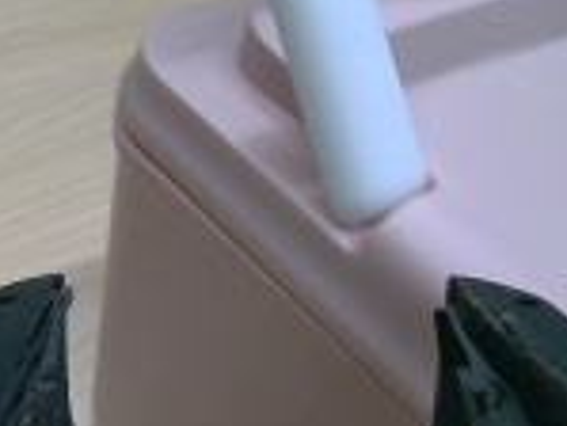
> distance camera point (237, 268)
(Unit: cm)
17 cm
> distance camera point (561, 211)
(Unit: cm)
16 cm
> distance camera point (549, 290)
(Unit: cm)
13 cm
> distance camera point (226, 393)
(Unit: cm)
20 cm
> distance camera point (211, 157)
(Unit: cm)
17 cm
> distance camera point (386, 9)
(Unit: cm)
21 cm
